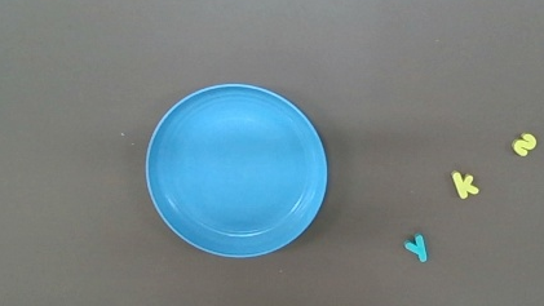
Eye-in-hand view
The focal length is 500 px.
How wide should I open the fingers to get around the blue plate in cm? A rough figure will do. -> 20 cm
In this picture, how far from the camera is the blue plate in cm? A rough figure will do. -> 56 cm
